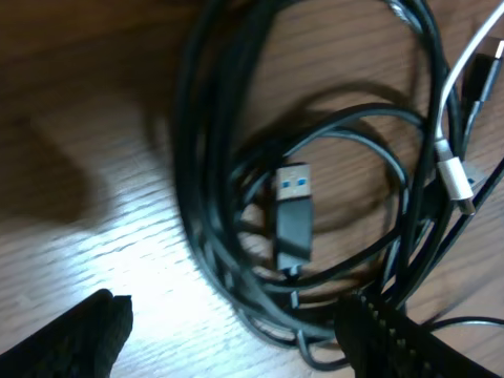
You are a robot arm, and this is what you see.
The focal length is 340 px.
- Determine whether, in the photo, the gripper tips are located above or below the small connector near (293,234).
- Below
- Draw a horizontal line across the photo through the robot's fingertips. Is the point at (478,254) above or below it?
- Above
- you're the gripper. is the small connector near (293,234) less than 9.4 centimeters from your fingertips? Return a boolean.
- True
